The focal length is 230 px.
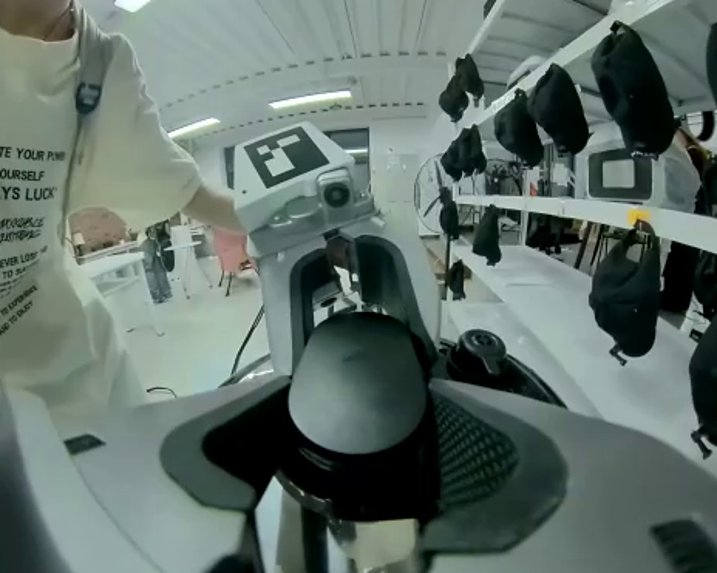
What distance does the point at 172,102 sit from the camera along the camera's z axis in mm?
2432

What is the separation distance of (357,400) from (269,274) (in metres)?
0.103

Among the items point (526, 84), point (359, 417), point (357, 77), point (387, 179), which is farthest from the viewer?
point (387, 179)

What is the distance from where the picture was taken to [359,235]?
0.536 ft

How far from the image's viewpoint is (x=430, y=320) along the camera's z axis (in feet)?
0.421

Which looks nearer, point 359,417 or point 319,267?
point 359,417

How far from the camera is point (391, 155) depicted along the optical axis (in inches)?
154.19

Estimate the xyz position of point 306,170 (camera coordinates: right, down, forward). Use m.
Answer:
(-0.037, -0.083, 0.154)

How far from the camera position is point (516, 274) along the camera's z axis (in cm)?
103.5

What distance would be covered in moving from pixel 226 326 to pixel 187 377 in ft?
2.268

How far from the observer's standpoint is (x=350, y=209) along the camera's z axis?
0.163 metres

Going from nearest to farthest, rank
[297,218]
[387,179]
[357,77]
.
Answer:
[297,218]
[357,77]
[387,179]

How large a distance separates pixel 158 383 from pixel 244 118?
4807mm

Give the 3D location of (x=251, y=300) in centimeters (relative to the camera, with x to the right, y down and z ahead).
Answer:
(-121.9, 16.8, 253.4)

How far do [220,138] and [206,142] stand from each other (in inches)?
15.93

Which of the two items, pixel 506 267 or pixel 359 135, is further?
pixel 359 135

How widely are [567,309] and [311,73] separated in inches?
143.67

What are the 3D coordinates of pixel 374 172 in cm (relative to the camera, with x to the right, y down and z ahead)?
(30.1, -214.3, 407.1)

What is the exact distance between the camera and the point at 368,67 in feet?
7.426

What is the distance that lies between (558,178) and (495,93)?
4710 millimetres

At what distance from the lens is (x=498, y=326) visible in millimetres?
1439

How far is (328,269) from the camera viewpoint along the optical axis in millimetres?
179

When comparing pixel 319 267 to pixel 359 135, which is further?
pixel 359 135
